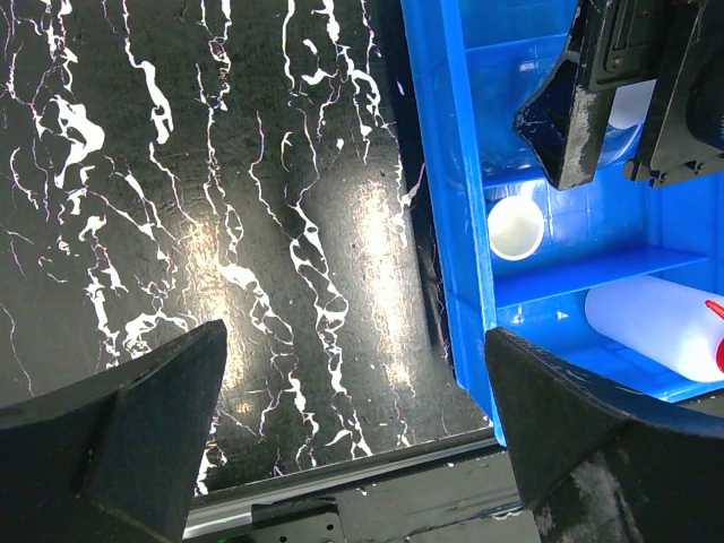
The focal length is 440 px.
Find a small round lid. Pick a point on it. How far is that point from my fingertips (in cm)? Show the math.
Where the fingertips would meet: pixel (357, 333), depth ≈ 14.9 cm
Small round lid: pixel (514, 226), depth ≈ 30.9 cm
Forward = object depth − fingertip depth = 30.9 − 14.9 = 16.0 cm
Right of the fingertips ≈ 10.7 cm
Down from the fingertips ≈ -5.4 cm
Total distance = √(forward² + right² + down²) = √(16.0² + 10.7² + (-5.4)²) = 20.0 cm
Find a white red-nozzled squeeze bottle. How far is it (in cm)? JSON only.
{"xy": [656, 322], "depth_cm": 30.1}
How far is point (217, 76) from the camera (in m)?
0.298
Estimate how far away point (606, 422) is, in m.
0.078
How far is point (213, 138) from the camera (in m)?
0.306
